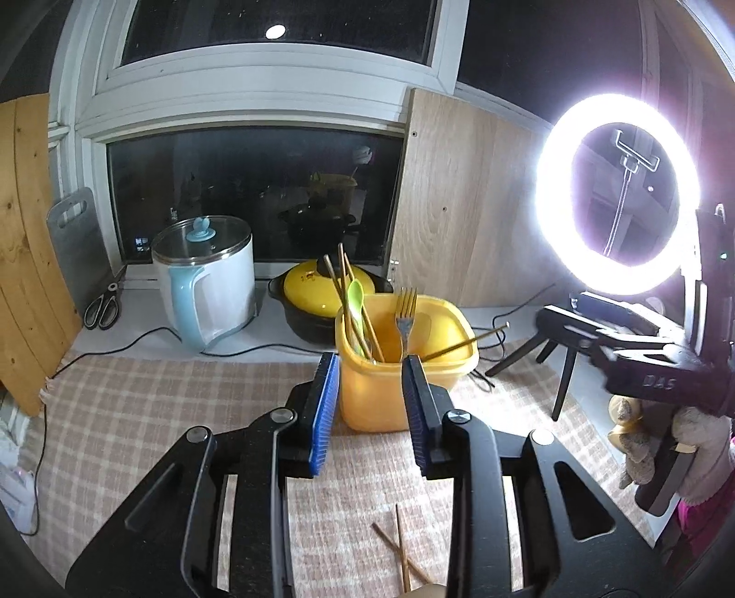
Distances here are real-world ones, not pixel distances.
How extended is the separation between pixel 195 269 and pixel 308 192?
28.2cm

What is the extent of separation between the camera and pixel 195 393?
0.31 meters

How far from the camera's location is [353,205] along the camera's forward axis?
0.56m

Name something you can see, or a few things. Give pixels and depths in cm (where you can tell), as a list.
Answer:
- yellow lid [322, 285]: 40.4 cm
- desk [138, 405]: 26.4 cm
- yellow container [391, 382]: 24.9 cm
- fork [405, 318]: 34.1 cm
- green spoon [355, 295]: 30.0 cm
- lit ring light [618, 193]

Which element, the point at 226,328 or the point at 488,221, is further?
the point at 488,221

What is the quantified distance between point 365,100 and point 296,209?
25.2 centimetres

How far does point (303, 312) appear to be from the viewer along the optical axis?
0.39 meters

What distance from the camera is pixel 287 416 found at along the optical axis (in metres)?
0.07

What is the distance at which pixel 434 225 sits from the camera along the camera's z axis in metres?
0.49

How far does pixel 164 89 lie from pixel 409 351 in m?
0.57

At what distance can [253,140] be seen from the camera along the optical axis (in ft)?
1.42

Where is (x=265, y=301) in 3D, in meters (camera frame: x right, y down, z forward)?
(-0.192, 0.021, 0.507)

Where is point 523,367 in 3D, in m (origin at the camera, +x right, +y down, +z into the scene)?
(0.288, 0.142, 0.457)

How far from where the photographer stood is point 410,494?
0.837ft

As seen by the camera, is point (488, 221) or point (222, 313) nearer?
point (222, 313)

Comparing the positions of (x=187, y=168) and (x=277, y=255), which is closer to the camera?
(x=187, y=168)

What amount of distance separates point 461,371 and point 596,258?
0.24 meters

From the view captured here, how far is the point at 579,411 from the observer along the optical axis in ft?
1.20
